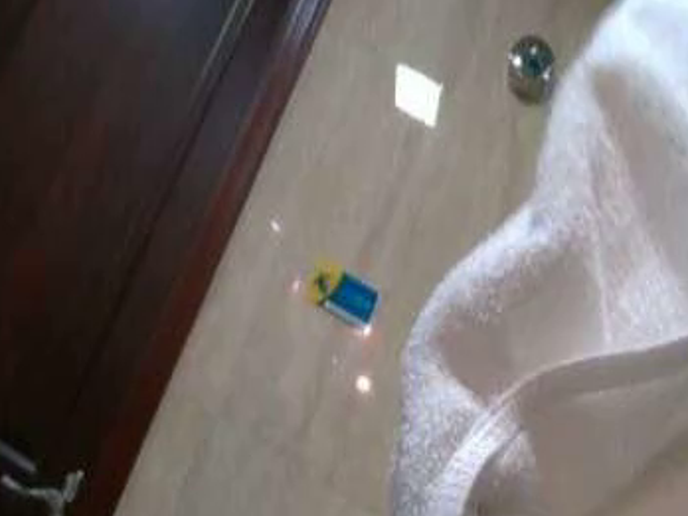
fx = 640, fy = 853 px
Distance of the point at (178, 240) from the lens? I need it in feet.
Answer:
4.2
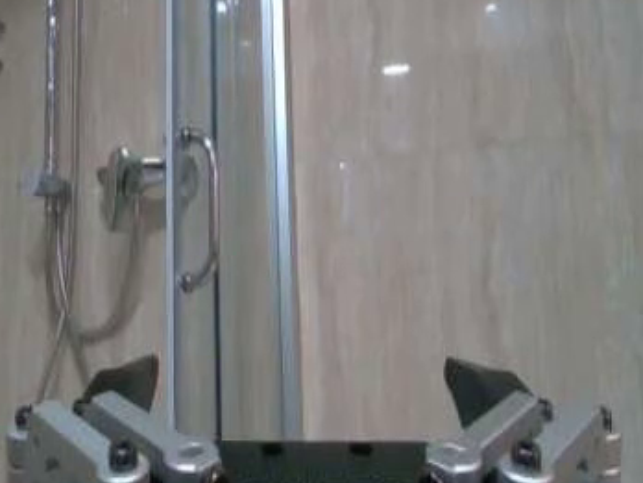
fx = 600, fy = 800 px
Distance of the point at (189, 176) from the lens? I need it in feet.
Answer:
2.2
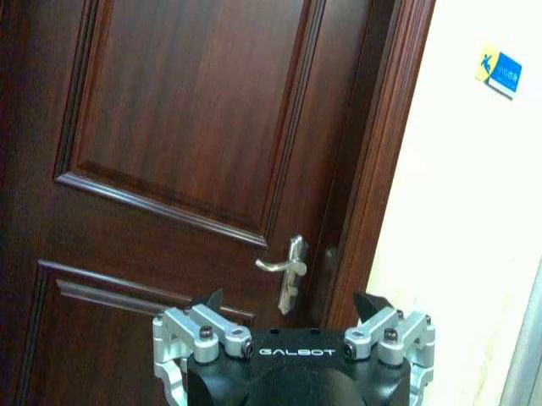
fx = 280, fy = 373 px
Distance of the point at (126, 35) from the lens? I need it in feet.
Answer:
1.7
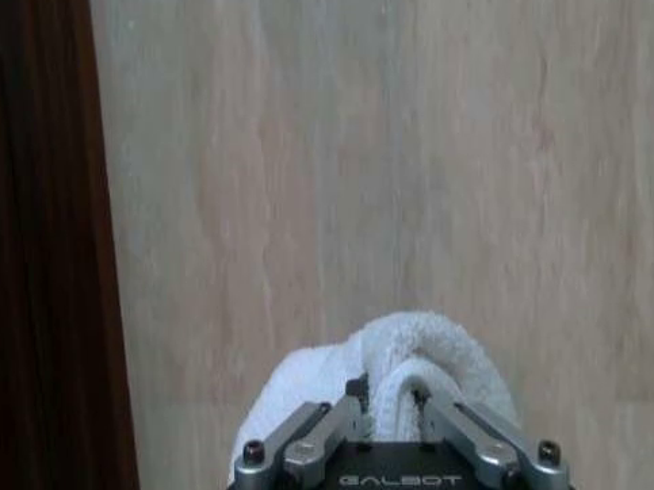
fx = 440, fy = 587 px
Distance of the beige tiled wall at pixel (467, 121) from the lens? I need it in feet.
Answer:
1.0
